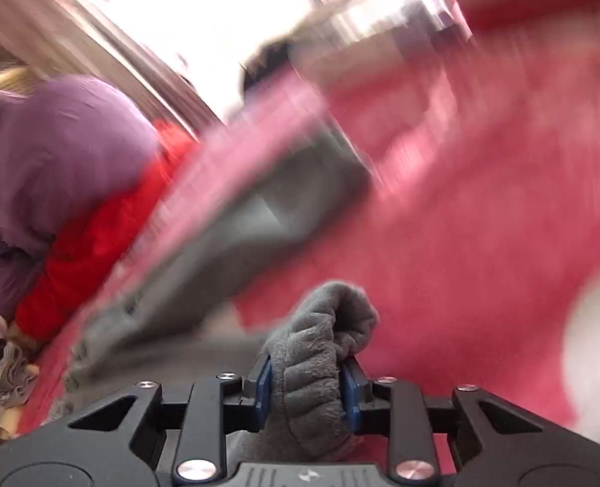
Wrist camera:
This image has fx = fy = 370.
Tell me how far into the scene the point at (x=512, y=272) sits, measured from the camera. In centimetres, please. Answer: 16.5 cm.
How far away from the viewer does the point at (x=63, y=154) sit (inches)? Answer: 24.9 in.
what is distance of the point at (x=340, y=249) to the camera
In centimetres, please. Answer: 26.5 cm.
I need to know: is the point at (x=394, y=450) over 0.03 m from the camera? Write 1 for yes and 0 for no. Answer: 1
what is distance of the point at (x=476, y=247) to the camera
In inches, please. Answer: 7.6 in.
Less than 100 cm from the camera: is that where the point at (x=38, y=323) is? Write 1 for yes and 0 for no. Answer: 1
